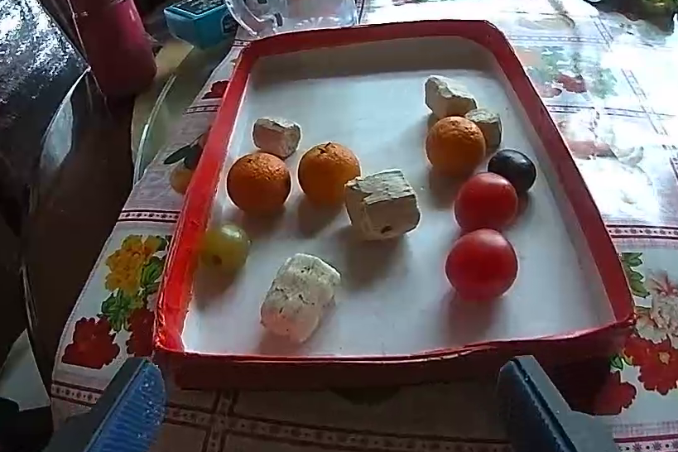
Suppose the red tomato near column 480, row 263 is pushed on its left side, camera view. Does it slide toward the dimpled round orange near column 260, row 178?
no

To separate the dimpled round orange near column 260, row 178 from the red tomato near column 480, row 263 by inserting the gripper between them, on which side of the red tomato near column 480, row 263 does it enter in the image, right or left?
left

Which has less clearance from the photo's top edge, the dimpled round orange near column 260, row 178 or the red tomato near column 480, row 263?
the dimpled round orange

